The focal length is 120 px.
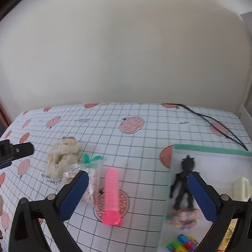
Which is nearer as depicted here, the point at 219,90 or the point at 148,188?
the point at 148,188

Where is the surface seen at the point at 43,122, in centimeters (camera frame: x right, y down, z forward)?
(-36.5, -2.5, 43.5)

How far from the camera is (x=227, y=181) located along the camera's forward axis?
0.498ft

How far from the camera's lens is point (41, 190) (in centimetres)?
20.2

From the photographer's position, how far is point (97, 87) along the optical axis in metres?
0.494

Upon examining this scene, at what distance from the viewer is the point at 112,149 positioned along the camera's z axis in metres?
0.270

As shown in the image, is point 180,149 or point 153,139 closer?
point 180,149

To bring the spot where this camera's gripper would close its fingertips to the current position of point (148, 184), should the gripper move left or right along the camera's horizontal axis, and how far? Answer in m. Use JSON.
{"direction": "right", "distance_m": 0.028}

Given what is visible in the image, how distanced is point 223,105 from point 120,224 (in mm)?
543

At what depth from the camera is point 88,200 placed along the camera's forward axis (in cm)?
16.8

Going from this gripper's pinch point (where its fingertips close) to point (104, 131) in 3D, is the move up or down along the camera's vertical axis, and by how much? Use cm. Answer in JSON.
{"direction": "up", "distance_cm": 3.4}

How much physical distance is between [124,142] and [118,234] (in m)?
0.201

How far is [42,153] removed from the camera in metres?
0.296

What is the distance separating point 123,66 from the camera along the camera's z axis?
1.341 ft

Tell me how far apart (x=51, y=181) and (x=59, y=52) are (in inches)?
20.39

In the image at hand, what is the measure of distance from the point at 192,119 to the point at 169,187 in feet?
0.709

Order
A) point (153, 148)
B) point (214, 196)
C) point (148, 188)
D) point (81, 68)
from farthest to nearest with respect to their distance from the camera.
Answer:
1. point (81, 68)
2. point (153, 148)
3. point (148, 188)
4. point (214, 196)

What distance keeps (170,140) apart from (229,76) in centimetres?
36.4

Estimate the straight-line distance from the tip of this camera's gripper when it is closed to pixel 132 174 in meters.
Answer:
0.102

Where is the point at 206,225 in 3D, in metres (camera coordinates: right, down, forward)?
(0.128, 0.161, 0.108)

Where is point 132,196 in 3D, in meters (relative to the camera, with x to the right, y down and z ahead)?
(0.009, 0.123, 0.182)

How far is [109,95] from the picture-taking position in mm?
506

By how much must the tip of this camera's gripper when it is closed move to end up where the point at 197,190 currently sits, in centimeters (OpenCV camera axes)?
(4.3, 0.3, -5.3)

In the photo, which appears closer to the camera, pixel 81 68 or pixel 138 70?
pixel 138 70

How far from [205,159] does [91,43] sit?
51.9 centimetres

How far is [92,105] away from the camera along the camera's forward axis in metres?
0.438

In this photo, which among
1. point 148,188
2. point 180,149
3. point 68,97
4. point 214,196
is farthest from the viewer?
point 68,97
